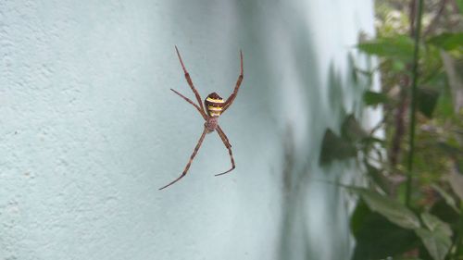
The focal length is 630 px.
**How far does the camera sit from the green leaf @ (389, 208)?**
About 19.1 inches.

**How far back from the lens is the surface at (8, 34)?**
About 10.6 inches.

**Measure the surface at (294, 185) to the green leaf @ (389, 208), straight line.**
About 3.8 inches.

**Let me know the depth of the surface at (136, 127).**
About 13.3 inches.

**Tell me the distance between the surface at (8, 34) and the surface at (136, 127).**
About 3.5 inches.

**Compute the depth of the surface at (37, 36) in camera coordinates.**
About 11.1 inches.

**I want to know how far the surface at (294, 185) is from the camera.**
About 21.9 inches.

